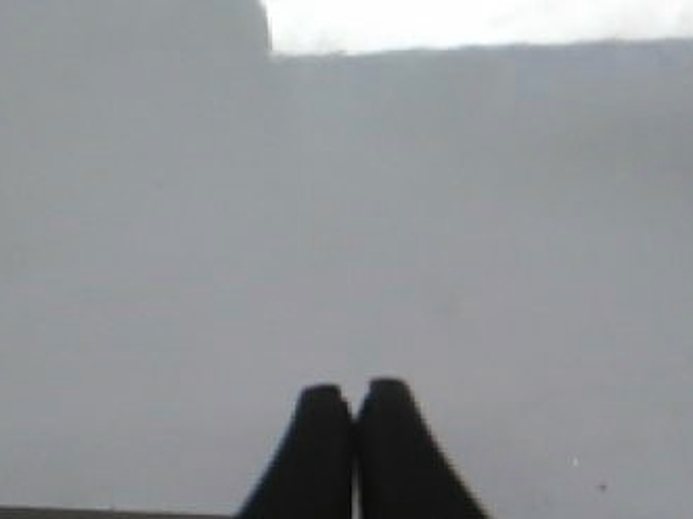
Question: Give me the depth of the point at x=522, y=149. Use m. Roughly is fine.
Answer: 0.29

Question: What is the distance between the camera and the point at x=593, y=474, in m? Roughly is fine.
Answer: 0.27

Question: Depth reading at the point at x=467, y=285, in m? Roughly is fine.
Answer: 0.28

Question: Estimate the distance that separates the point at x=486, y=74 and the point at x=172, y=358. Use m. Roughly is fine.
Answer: 0.12

